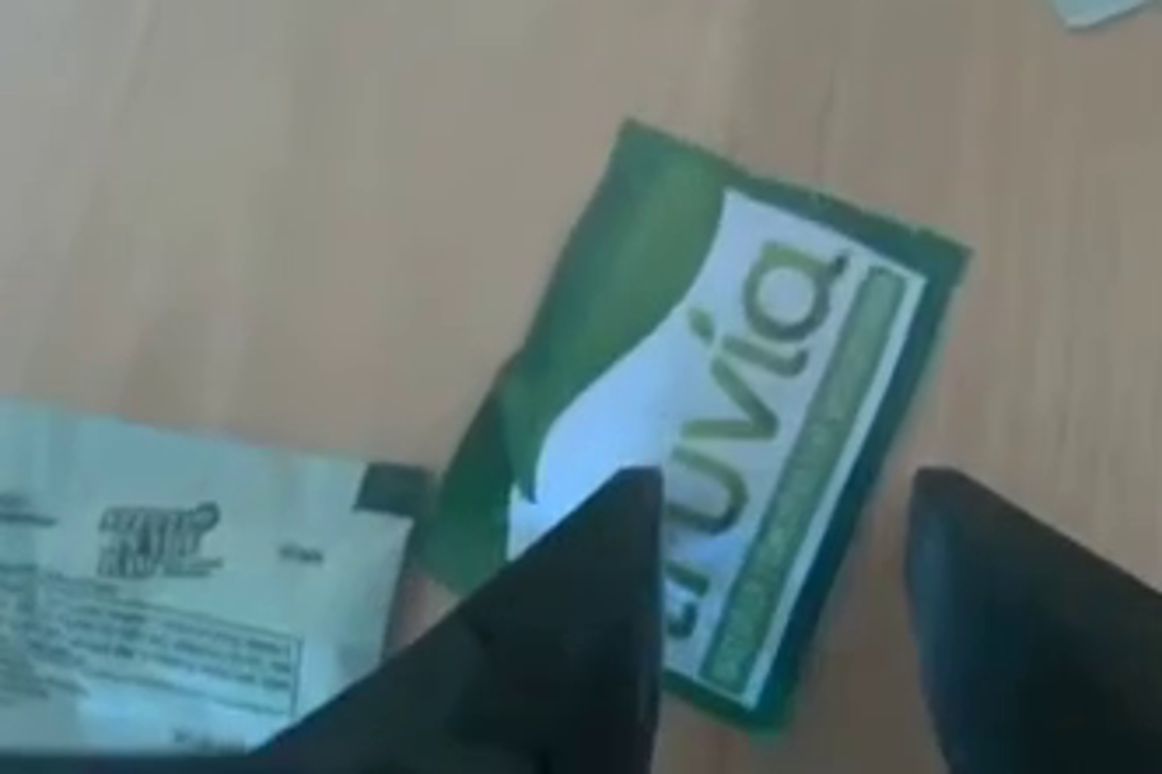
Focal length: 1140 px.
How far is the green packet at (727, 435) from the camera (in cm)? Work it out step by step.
True size ≈ 3.8 cm
Opposite edges: (517, 350), (868, 492)
Size in the image = √((868 - 517)² + (492 - 350)²) = 379 px
Distance from the camera = focal length × true size / size in the image = 1140 × 3.8 / 379 = 11.4 cm
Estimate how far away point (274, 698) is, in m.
0.112
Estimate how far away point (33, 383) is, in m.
0.124
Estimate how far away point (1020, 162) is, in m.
0.117
